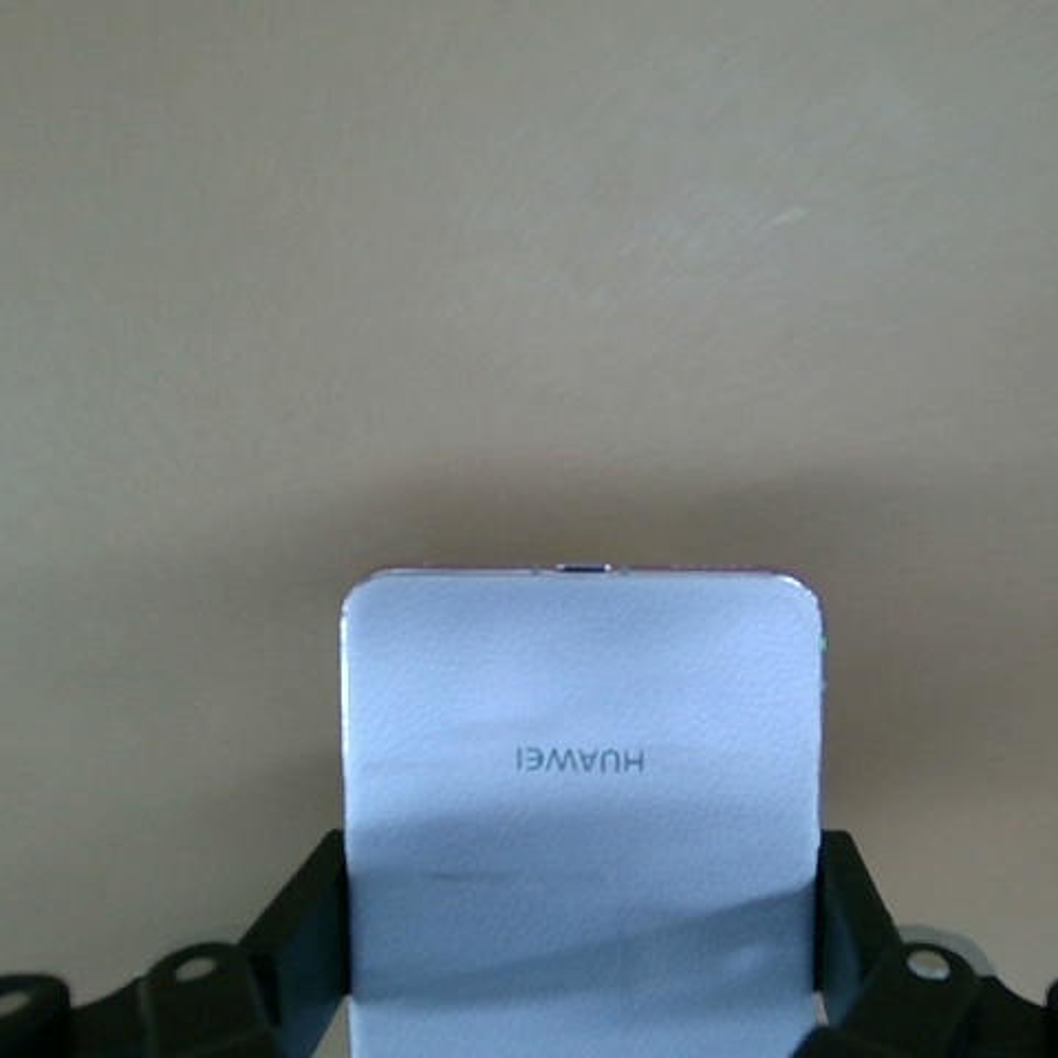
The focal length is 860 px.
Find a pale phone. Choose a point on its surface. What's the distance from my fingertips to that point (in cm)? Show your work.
Where the fingertips would meet: pixel (588, 861), depth: about 16.4 cm
Pale phone: pixel (583, 743), depth: about 13.2 cm
Ahead = object depth - fingertip depth = 13.2 - 16.4 = -3.2 cm
Right of the fingertips: about 0.1 cm
Down from the fingertips: about -3.1 cm
Straight-line distance = sqrt(ahead^2 + right^2 + down^2) = sqrt((-3.2)^2 + 0.1^2 + (-3.1)^2) = 4.5 cm
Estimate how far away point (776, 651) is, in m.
0.13
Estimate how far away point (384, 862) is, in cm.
13.3
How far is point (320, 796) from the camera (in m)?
0.22
